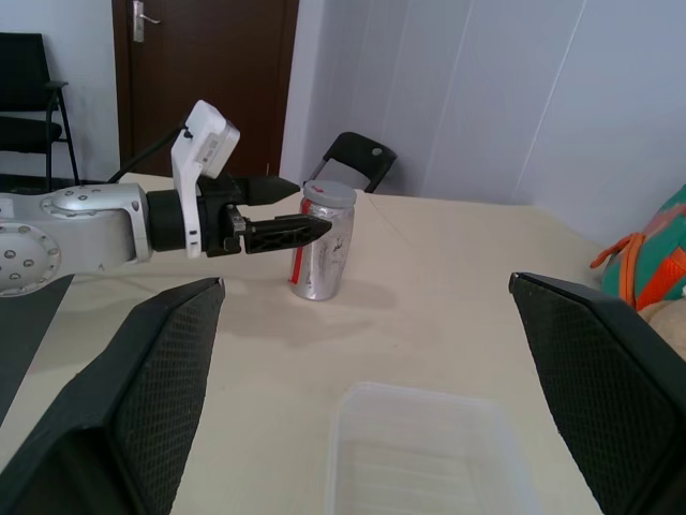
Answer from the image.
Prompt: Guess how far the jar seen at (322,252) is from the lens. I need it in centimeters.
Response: The estimated depth of the jar seen at (322,252) from the camera is 39.7 cm.

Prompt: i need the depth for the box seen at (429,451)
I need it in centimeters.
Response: From where the picture was taken, the box seen at (429,451) is about 28.2 cm away.

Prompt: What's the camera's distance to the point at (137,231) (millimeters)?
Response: The camera sees the point at (137,231) at a depth of 293 mm.

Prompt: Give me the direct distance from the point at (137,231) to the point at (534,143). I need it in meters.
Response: In the real scene, the point at (137,231) and the point at (534,143) are separated by 0.801 m, point to point.

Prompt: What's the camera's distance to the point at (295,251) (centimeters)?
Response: The point at (295,251) sits 41.3 cm from the camera.

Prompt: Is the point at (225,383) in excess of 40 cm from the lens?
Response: no

